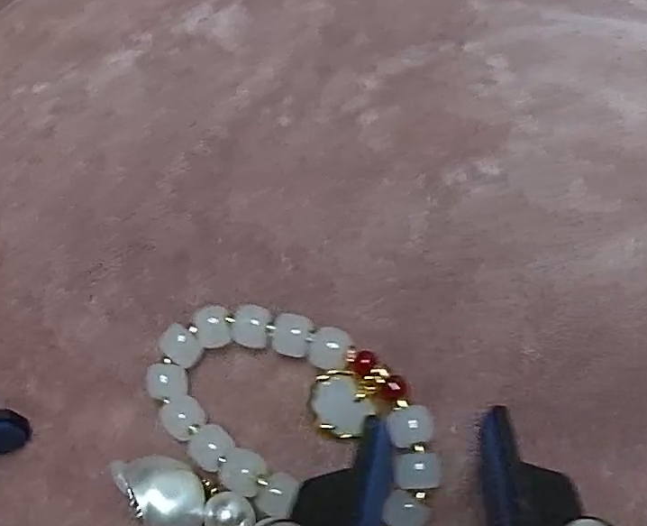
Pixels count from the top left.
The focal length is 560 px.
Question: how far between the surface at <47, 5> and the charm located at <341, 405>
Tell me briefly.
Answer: approx 23.6cm

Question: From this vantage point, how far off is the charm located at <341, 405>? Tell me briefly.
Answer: Estimated at 11.7cm.

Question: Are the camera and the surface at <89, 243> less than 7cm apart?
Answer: nope

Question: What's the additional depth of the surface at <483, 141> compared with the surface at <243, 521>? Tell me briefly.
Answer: by 4.3cm

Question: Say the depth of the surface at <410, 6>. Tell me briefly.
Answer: Approximately 19.4cm.

